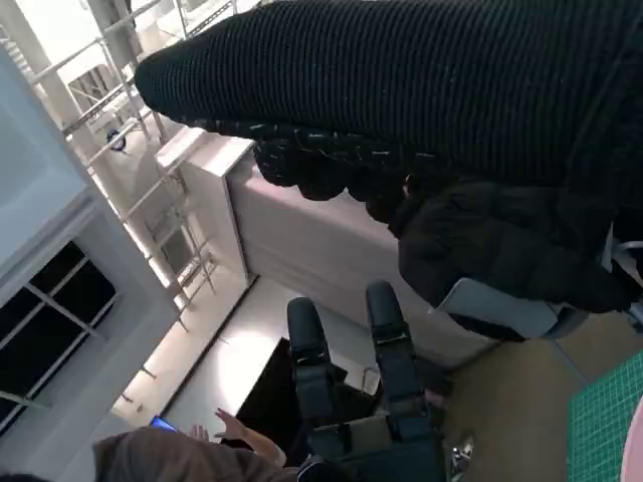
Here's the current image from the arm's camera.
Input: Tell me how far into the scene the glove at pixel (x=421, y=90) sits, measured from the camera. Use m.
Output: I'd say 0.053 metres.
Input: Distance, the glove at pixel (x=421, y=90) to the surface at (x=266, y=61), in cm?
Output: 2.4 centimetres
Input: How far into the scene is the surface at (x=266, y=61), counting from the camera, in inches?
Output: Close to 2.4 inches.
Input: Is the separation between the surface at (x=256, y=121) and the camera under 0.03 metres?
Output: No
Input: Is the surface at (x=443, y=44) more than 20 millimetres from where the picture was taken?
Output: Yes
